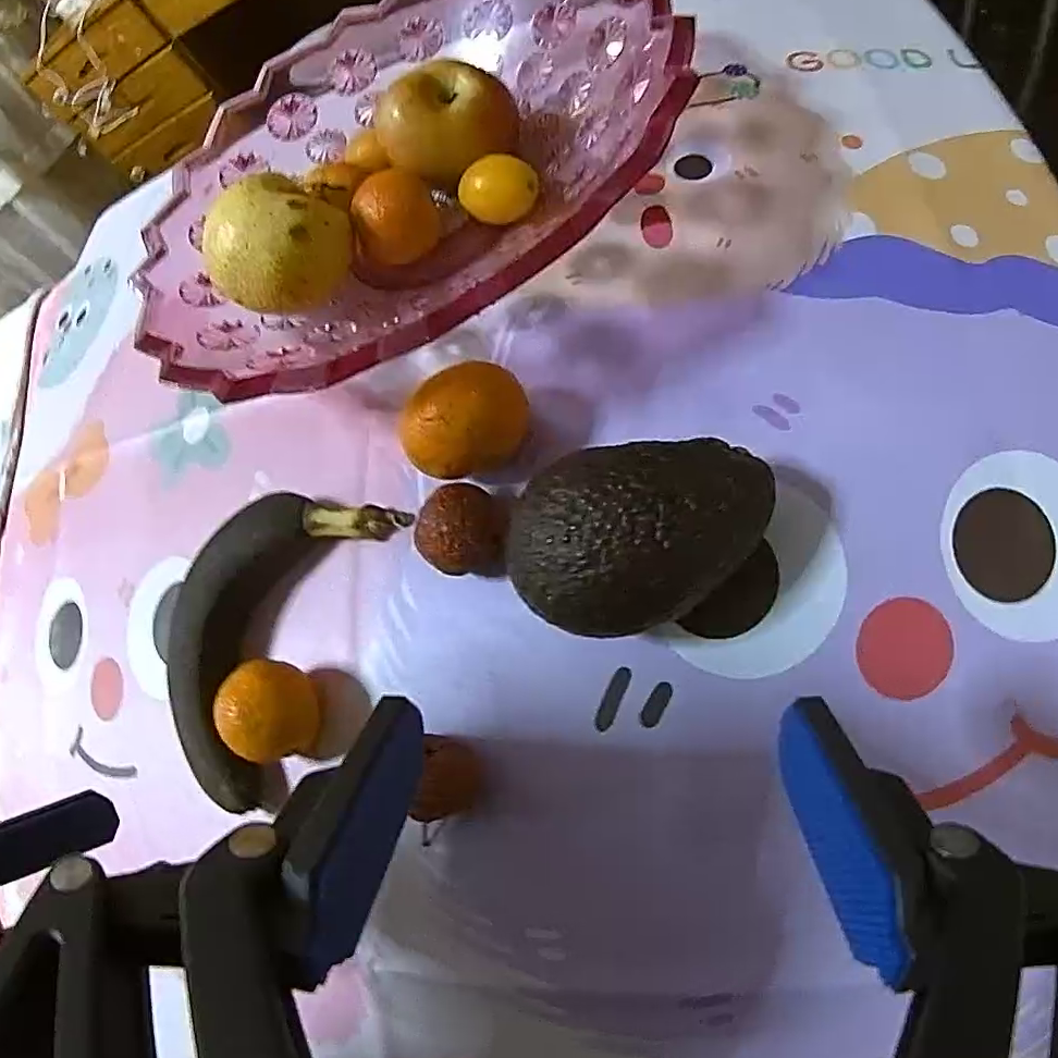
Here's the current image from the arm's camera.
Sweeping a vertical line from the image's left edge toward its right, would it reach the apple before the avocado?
Yes
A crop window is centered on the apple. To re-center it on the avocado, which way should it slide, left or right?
Right
